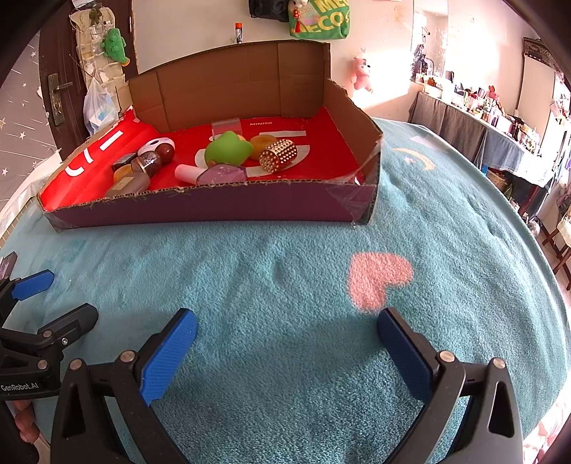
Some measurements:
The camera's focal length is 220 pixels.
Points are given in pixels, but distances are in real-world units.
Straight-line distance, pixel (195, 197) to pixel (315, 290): 9 centimeters.
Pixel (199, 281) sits 13 centimeters from the camera.
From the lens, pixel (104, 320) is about 10 centimeters away.
